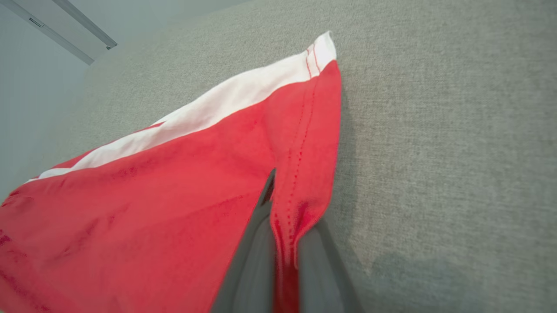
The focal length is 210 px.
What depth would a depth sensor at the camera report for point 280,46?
16.8 cm
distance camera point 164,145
15.3 cm
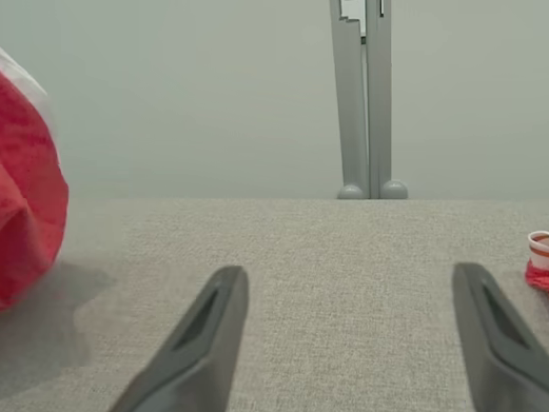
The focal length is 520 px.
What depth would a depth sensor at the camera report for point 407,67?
62.5 cm
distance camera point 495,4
56.7 cm
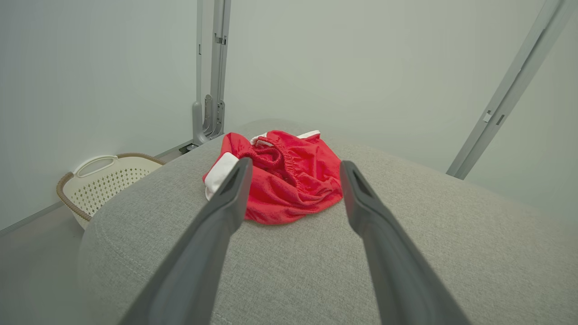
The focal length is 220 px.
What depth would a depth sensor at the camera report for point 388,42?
53.1 cm
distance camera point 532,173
52.8 cm
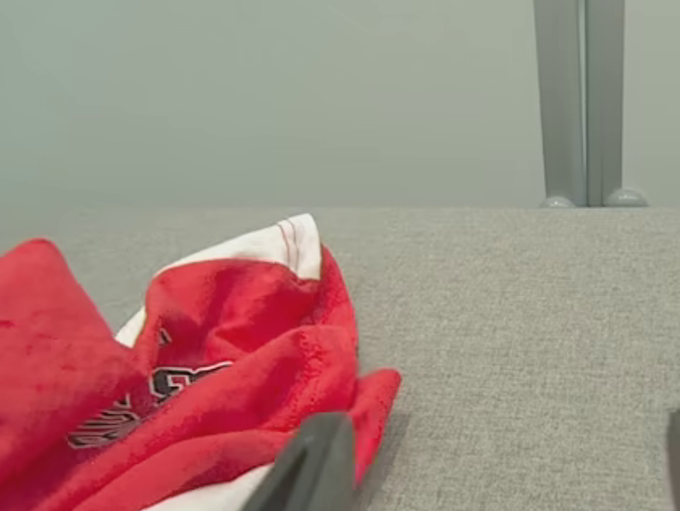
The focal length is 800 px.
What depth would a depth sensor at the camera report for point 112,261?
40.8 cm
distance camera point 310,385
24.0 cm
